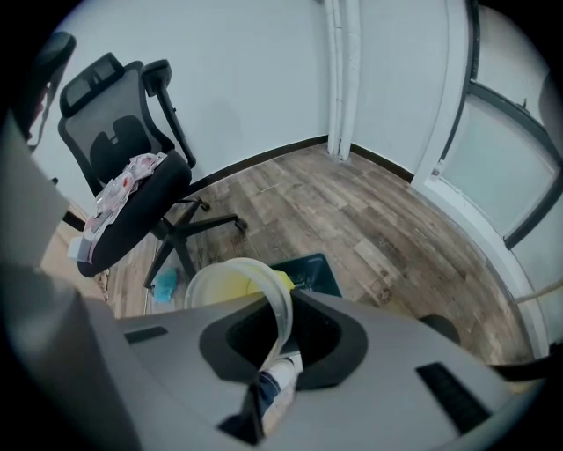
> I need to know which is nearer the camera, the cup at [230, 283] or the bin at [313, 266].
The cup, I think.
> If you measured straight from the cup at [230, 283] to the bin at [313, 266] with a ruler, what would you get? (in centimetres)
25.4 cm
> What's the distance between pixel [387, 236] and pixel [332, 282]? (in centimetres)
Around 52.7 cm, point to point.
